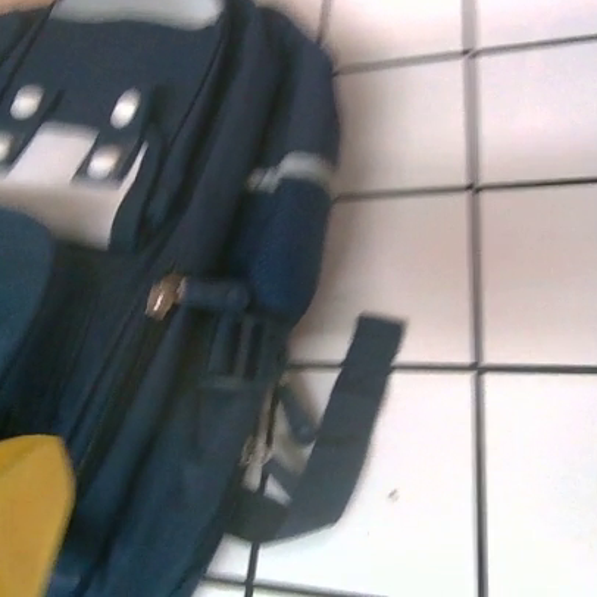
approach-axis distance from fingertips to the silver zip slider @ (165, 294) (centimetres): 14.2
left/right shift for the silver zip slider @ (165, 294) (centimetres; count right as positive): -6.9
